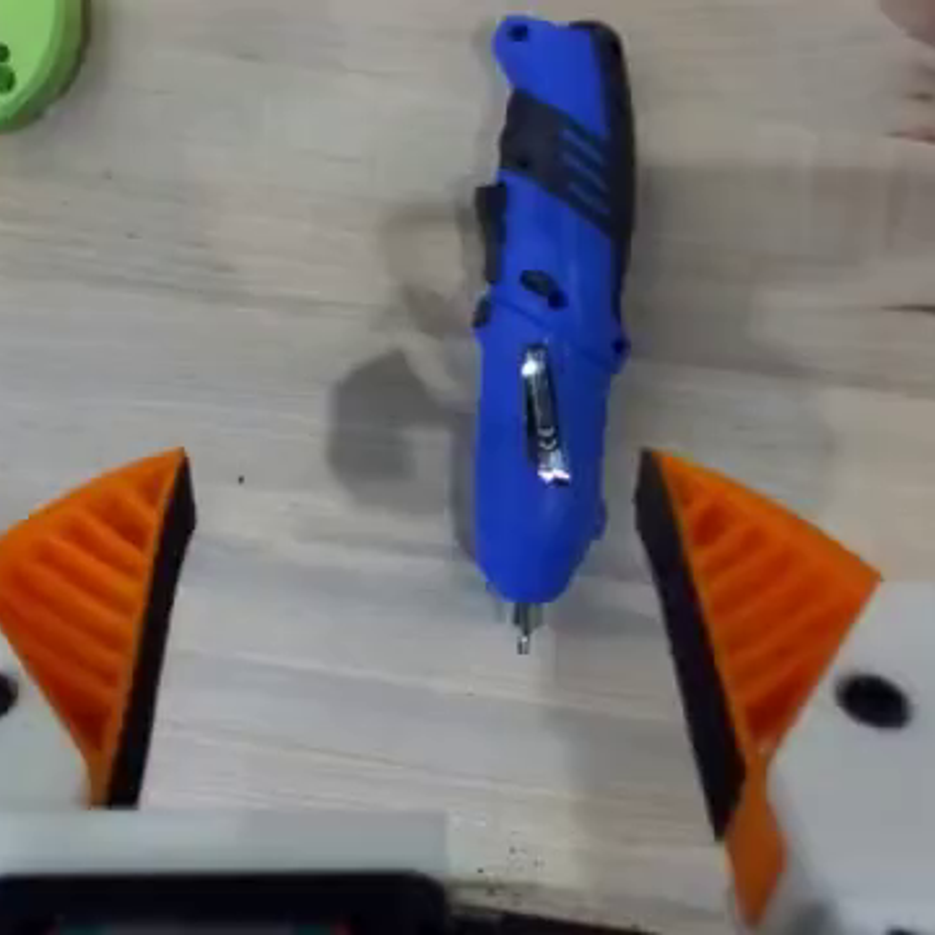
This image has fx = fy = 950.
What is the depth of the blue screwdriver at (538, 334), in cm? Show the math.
Real size ≈ 5.1 cm
Endpoints: (475, 332), (623, 339)
Size in pixels = √((623 − 475)² + (339 − 332)²) = 148 px
Depth = focal length × real size ÷ size in pixels = 950 × 5.1 ÷ 148 = 32.7 cm
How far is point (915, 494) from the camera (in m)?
0.365
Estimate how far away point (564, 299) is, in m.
0.320
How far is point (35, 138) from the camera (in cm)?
36.0
